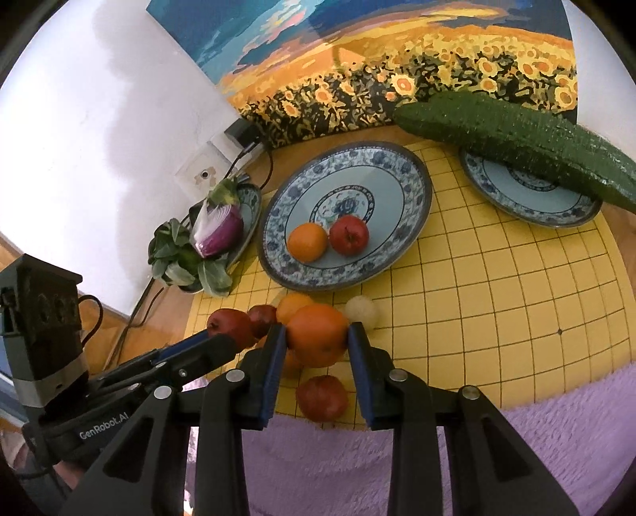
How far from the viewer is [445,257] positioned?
162mm

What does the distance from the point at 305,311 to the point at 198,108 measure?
1.339 ft

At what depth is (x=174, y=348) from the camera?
0.150m

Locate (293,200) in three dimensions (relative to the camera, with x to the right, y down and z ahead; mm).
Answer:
(-28, -76, 273)

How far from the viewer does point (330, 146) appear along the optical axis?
0.321 meters

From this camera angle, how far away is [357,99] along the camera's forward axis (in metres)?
0.261

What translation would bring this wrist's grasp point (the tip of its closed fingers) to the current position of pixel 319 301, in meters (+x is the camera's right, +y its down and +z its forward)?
(0.000, -0.007, 0.070)

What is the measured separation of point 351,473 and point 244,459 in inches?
3.76

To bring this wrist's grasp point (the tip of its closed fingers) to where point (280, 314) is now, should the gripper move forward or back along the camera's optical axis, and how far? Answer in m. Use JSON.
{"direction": "forward", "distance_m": 0.048}

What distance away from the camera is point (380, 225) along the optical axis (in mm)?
199

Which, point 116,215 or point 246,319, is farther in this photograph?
point 116,215

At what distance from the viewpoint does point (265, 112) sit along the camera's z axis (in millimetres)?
335

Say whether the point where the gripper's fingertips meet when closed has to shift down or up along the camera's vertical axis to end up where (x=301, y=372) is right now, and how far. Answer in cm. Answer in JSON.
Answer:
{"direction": "down", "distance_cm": 4.6}

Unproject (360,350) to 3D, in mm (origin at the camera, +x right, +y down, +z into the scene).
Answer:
(18, 35, 97)

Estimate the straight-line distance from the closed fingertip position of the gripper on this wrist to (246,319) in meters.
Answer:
0.061

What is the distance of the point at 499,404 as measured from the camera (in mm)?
98

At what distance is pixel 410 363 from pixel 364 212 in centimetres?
13.4

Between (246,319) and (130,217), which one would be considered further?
(130,217)

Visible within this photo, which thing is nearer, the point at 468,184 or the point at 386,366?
the point at 386,366

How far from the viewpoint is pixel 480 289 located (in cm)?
13.8

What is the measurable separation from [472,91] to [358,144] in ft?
0.507

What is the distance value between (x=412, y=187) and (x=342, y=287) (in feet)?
0.358

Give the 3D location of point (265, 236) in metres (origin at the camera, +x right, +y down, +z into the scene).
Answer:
(-0.056, -0.031, 0.252)

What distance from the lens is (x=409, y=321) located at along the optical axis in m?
0.155

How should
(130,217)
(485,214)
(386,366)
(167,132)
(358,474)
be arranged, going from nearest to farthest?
(386,366), (358,474), (485,214), (167,132), (130,217)

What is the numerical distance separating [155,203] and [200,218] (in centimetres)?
20.7

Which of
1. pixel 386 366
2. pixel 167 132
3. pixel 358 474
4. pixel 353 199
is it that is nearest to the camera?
pixel 386 366
